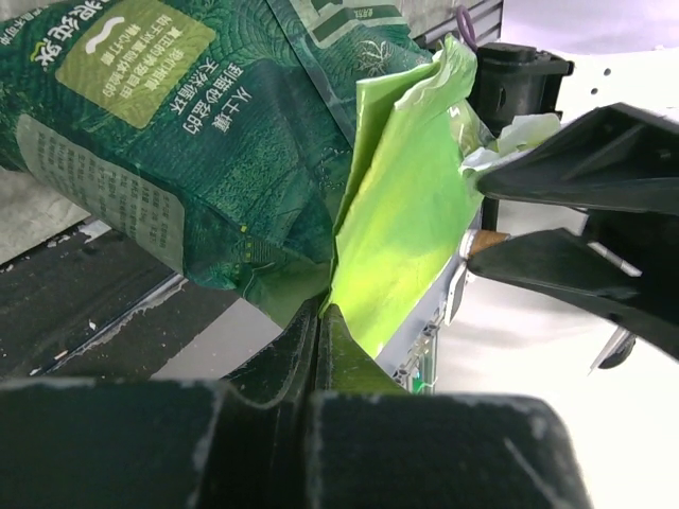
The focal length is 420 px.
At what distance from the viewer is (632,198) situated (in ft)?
0.58

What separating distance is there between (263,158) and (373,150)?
46mm

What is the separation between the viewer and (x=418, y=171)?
6.28 inches

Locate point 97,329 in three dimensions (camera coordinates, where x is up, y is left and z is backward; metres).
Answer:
(-0.043, 0.143, -0.244)

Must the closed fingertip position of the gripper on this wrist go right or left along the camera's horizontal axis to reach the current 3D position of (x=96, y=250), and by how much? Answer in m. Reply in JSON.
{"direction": "left", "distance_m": 0.130}

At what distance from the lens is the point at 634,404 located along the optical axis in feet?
3.22

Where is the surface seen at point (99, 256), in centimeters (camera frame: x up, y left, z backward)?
(0.1, 13.6, -23.4)

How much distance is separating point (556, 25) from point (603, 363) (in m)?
0.65

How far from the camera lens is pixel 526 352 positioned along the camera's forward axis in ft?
3.72

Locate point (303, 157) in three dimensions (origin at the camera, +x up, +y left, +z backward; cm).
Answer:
(3.8, 1.3, -16.0)

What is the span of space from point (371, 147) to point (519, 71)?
34.1cm

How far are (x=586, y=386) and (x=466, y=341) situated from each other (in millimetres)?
324

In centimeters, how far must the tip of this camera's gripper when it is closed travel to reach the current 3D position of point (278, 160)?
5.5

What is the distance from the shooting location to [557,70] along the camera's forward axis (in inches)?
15.06

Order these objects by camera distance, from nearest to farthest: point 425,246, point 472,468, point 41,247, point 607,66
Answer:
point 472,468 → point 425,246 → point 41,247 → point 607,66

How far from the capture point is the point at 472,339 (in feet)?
4.02

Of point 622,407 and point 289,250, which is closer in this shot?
point 289,250

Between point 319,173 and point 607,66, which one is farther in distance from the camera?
point 607,66

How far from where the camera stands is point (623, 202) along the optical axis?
179mm

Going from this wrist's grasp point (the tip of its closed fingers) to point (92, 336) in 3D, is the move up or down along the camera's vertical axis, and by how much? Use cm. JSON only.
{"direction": "down", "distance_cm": 2.9}

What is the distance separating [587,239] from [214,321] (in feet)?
0.86

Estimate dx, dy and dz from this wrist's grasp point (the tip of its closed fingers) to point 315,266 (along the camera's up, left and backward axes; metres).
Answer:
(0.014, 0.002, -0.001)

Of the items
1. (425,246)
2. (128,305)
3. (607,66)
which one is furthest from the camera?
(607,66)

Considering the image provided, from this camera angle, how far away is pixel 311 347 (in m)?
0.10

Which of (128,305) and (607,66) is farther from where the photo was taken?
(607,66)

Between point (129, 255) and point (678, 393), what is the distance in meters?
1.15

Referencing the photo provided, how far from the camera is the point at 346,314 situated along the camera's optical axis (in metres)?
0.15
